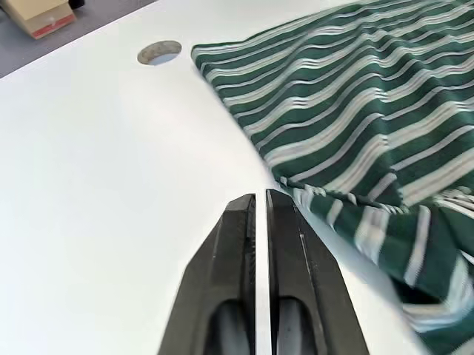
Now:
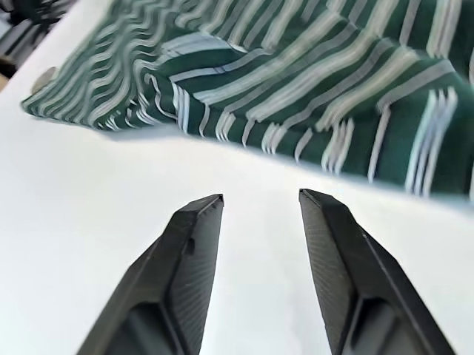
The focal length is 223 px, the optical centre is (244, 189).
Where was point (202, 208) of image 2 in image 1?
on the gripper
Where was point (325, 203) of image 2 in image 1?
on the gripper
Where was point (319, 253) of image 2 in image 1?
on the gripper
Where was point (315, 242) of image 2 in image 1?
on the gripper
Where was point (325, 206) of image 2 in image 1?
on the gripper
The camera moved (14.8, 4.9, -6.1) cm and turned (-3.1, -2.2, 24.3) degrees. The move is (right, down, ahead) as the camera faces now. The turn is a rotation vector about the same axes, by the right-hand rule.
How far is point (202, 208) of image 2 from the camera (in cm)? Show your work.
Match in image 1: it moves with the camera, so can't triangulate
Estimated depth: about 7.5 cm
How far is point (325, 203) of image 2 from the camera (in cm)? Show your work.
Match in image 1: it moves with the camera, so can't triangulate
Estimated depth: about 7.4 cm
